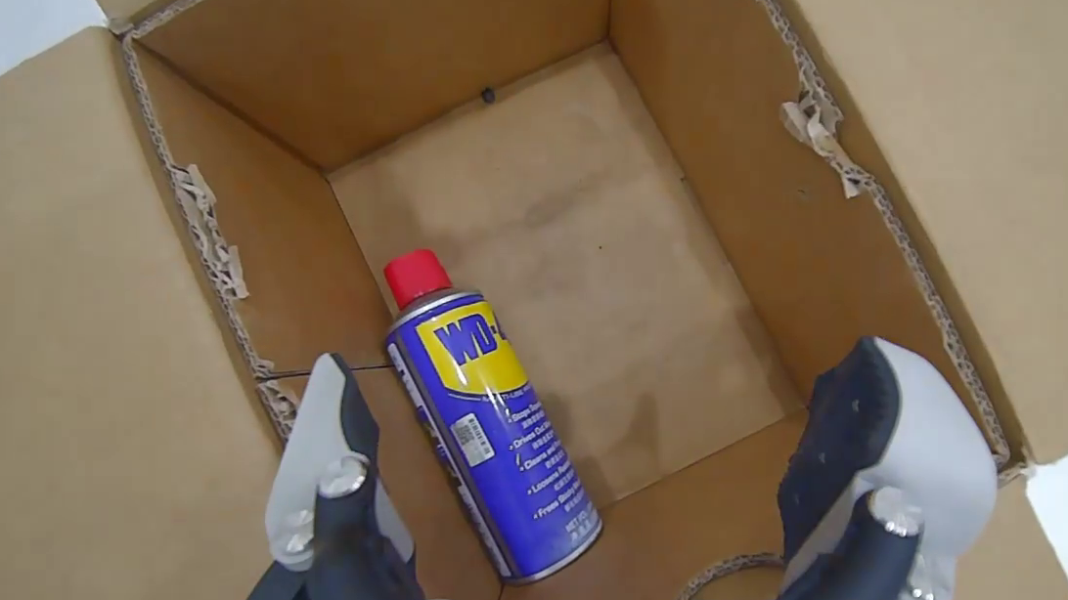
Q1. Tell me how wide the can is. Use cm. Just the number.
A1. 6.1

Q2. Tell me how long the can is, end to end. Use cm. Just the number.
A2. 19.5

